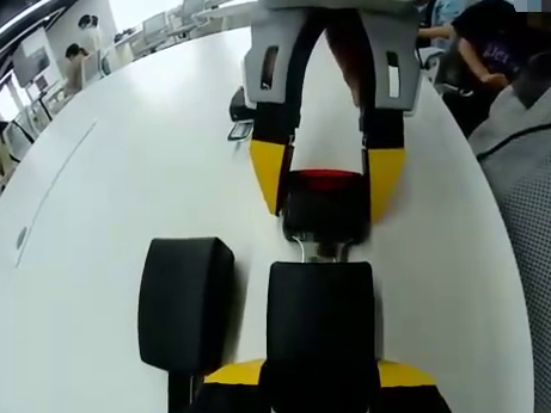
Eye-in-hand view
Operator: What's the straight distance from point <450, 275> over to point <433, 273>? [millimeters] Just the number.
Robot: 13
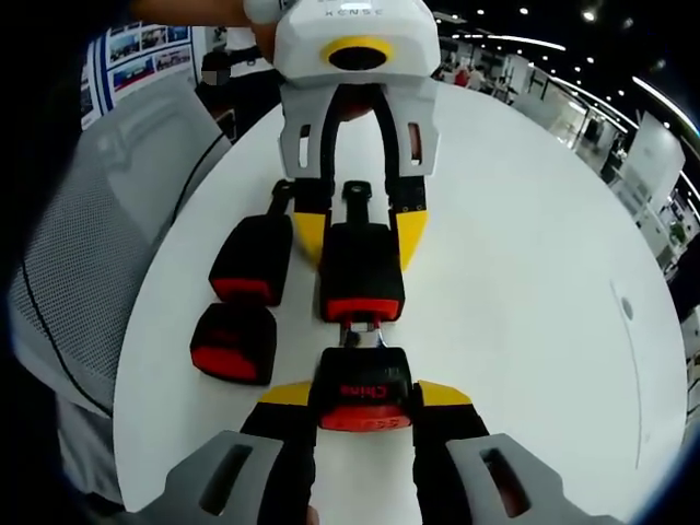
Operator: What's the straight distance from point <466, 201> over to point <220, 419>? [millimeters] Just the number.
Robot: 311
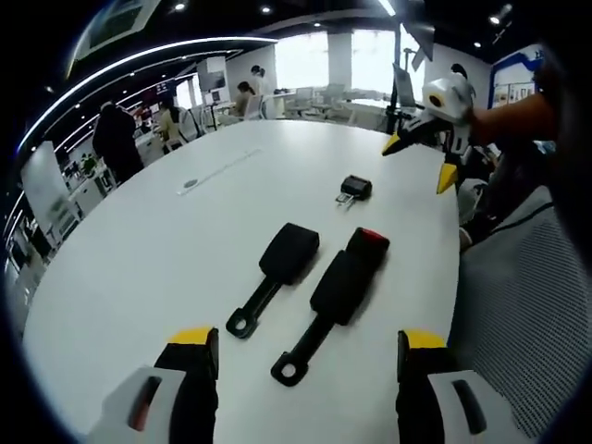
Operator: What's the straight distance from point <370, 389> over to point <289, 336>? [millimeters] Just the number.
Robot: 101
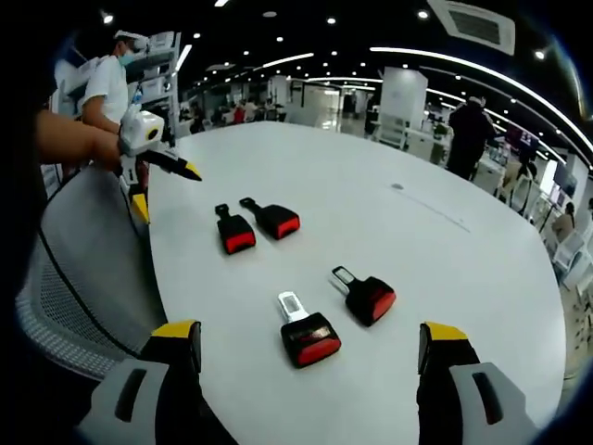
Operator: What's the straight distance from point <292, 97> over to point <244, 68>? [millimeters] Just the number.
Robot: 1992
